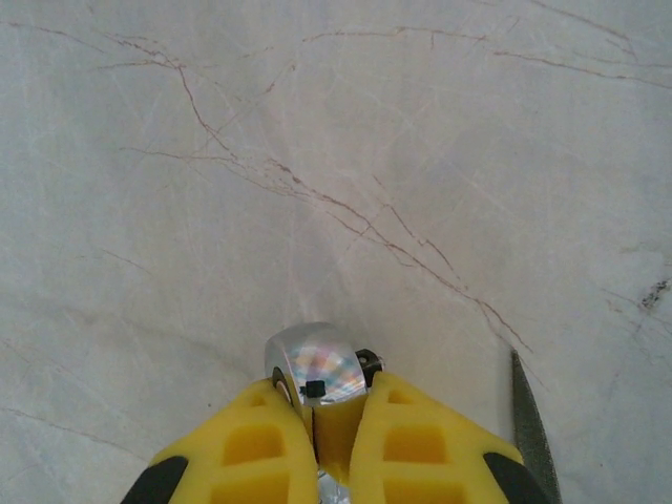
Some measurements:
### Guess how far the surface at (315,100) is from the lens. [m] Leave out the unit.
0.093

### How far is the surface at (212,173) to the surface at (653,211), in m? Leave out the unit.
0.097

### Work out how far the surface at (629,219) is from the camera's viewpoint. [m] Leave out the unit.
0.085

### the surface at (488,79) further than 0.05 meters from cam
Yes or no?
yes

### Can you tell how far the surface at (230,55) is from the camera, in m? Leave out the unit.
0.095

